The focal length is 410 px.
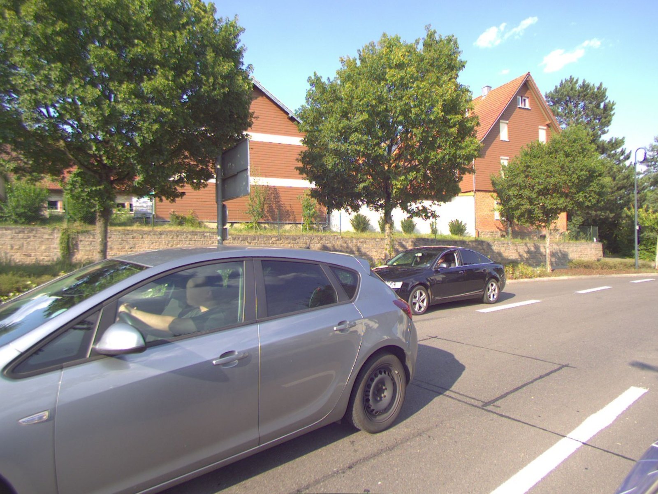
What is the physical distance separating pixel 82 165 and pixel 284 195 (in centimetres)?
1447

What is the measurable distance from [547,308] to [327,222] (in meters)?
17.6

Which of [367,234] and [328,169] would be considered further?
[367,234]

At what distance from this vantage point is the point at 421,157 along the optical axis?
1462 centimetres

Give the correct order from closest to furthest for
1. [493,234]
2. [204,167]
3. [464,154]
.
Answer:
[204,167] → [464,154] → [493,234]

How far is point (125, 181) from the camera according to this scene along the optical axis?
10.8 m

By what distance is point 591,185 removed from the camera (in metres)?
19.0

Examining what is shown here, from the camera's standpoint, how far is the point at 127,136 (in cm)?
896

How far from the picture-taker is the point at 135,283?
224 cm

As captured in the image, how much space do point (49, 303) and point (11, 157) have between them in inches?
369

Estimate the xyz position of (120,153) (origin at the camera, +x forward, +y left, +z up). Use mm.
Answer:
(9541, 4831, 2082)

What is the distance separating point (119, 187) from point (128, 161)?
230cm

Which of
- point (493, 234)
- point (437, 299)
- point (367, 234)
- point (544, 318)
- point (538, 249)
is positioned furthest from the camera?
point (493, 234)

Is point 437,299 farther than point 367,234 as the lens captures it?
No

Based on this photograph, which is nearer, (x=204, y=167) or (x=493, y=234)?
(x=204, y=167)

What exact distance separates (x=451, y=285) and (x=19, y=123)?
10.3m

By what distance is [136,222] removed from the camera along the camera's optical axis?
2185 cm

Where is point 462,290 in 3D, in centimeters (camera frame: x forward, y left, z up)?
(967, -319, -99)

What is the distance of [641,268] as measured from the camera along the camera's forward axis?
74.4 ft

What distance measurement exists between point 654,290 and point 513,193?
813cm

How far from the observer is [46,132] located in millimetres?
9631

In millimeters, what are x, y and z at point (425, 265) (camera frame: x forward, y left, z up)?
(9294, -2195, -414)

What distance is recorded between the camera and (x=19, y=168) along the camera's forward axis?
10045 millimetres
